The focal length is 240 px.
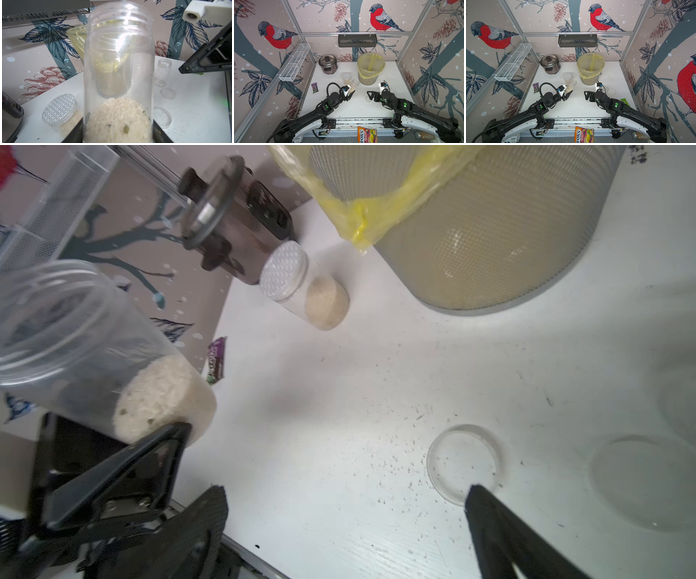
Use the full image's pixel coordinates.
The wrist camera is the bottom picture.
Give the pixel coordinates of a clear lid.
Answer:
[465, 464]

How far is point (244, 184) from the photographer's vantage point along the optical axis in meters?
0.457

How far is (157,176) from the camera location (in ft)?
2.138

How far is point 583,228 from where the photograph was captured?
0.708 feet

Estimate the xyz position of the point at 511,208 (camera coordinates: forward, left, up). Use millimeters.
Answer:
(167, -113, 96)

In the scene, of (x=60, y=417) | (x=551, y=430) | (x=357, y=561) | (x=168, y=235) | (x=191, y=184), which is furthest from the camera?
(x=168, y=235)

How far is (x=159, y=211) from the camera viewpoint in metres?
0.670

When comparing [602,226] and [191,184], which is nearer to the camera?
[602,226]

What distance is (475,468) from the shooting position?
243mm

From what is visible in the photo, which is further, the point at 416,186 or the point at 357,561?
the point at 357,561

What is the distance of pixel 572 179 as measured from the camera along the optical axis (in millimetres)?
165

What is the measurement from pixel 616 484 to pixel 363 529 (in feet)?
0.761

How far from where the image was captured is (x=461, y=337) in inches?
11.54

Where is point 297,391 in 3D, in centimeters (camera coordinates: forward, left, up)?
(42.5, 8.5, -5.2)

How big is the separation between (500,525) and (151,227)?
2.934 ft

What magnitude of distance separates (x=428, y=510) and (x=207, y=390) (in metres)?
0.240

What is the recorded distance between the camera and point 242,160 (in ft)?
1.518

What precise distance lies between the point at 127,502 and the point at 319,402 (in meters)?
0.246
